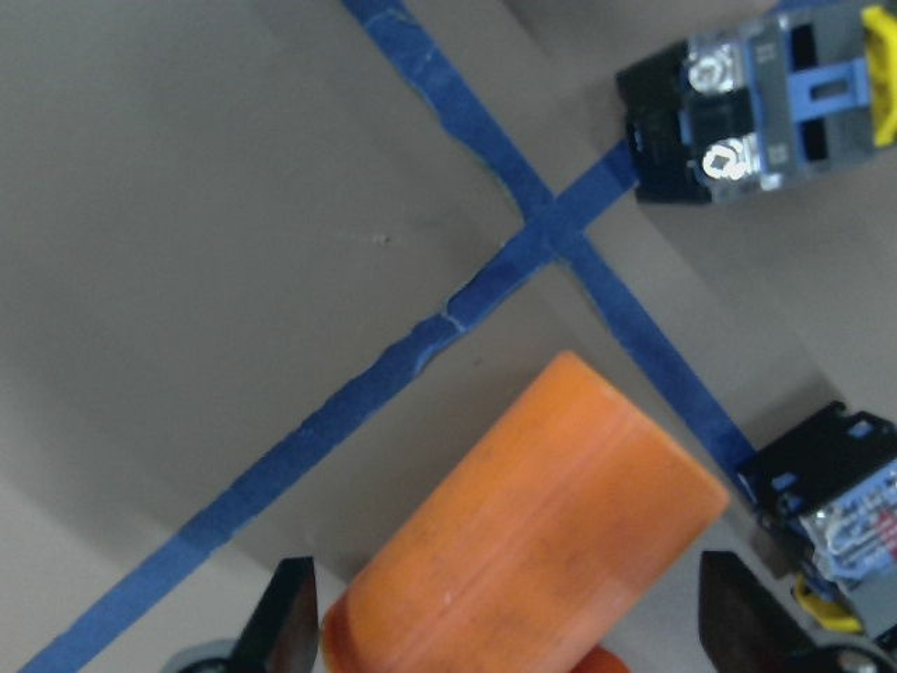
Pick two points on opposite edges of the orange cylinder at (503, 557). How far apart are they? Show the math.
Actual size ≈ 4.4 cm
Endpoints: (433, 492), (595, 641)
Size in the image = √((595 − 433)² + (641 − 492)²) = 220 px
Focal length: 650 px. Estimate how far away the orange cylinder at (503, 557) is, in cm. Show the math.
Depth = focal length × actual size ÷ size in the image = 650 × 4.4 ÷ 220 = 13.0 cm
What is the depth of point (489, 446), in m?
0.138
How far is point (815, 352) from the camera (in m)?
0.166
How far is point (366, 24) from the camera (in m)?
0.136
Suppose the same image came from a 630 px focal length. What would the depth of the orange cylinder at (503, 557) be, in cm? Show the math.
Depth = focal length × actual size ÷ size in the image = 630 × 4.4 ÷ 220 = 12.6 cm
